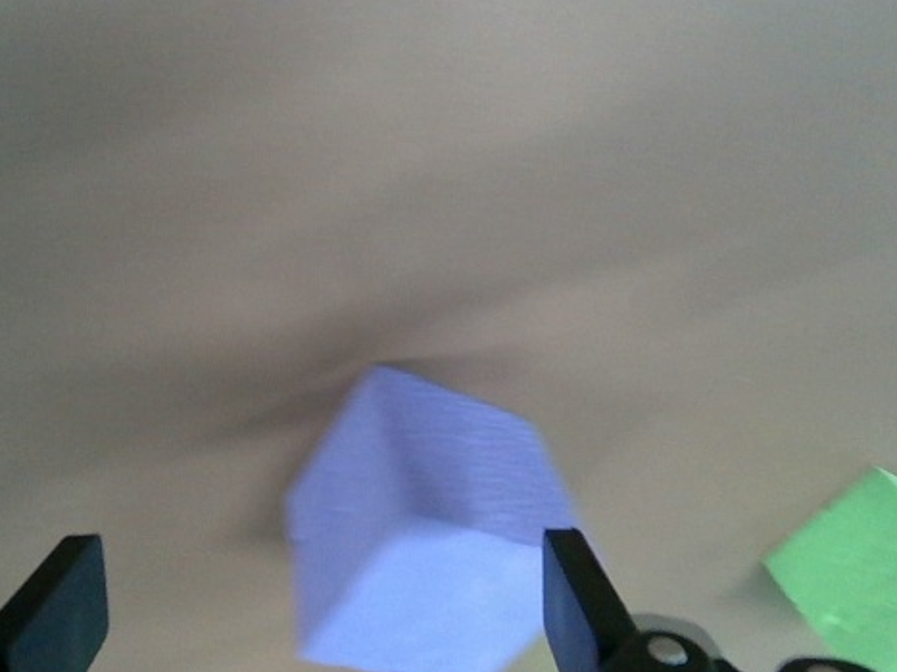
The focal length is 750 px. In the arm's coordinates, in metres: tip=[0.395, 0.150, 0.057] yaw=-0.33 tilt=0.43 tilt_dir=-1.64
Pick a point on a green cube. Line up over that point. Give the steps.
Green cube: pixel (892, 584)
Spot straight below the gripper: (310, 363)
Offset right in the picture ≈ 0.202 m
Offset up in the picture ≈ -0.099 m
Picture right, in the arm's axes = (cos(yaw), sin(yaw)) = (cos(-0.33), sin(-0.33)) = (0.946, -0.324)
Picture up, in the arm's axes = (-sin(yaw), cos(yaw)) = (0.324, 0.946)
Move = offset right × picture right + offset up × picture up = 0.202 × (0.946, -0.324) + (-0.099) × (0.324, 0.946) = (0.159, -0.159) m
Goal = tip + move = (0.395, 0.150) + (0.159, -0.159) = (0.554, -0.009) m
Distance to move = √(0.159² + (-0.159)²) = 0.225 m
Lined up already (within 0.02 m)? 0.225 ≥ 0.02, so no
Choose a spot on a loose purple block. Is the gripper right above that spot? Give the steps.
Loose purple block: pixel (419, 546)
Spot straight below the gripper: (310, 363)
Offset right in the picture ≈ 0.022 m
Offset up in the picture ≈ -0.015 m
Picture right, in the arm's axes = (cos(yaw), sin(yaw)) = (cos(-0.33), sin(-0.33)) = (0.946, -0.324)
Picture up, in the arm's axes = (-sin(yaw), cos(yaw)) = (0.324, 0.946)
Move = offset right × picture right + offset up × picture up = 0.022 × (0.946, -0.324) + (-0.015) × (0.324, 0.946) = (0.016, -0.021) m
Goal = tip + move = (0.395, 0.150) + (0.016, -0.021) = (0.411, 0.129) m
Distance to move = √(0.016² + (-0.021)²) = 0.026 m
Lined up (within 0.02 m)? 0.026 ≥ 0.02, so no
